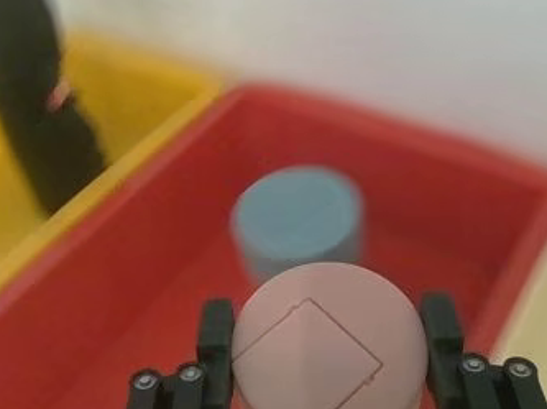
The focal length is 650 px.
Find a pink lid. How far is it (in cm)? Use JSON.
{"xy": [322, 360], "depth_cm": 15.7}
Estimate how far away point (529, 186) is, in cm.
31.8
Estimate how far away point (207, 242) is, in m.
0.372
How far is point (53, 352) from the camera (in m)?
0.306
